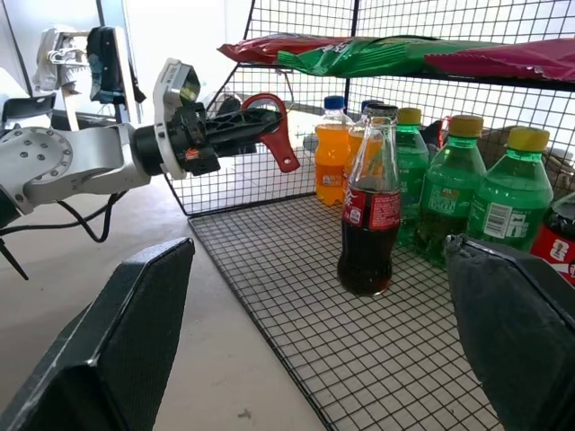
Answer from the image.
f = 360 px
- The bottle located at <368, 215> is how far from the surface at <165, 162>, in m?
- Close to 0.194 meters.
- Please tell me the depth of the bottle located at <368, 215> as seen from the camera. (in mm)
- 317 millimeters or so.
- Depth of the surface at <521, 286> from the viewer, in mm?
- Depth: 69 millimeters.
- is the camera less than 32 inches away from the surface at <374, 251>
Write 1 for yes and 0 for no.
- 1
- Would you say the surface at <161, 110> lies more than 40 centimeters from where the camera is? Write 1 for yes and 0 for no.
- 0
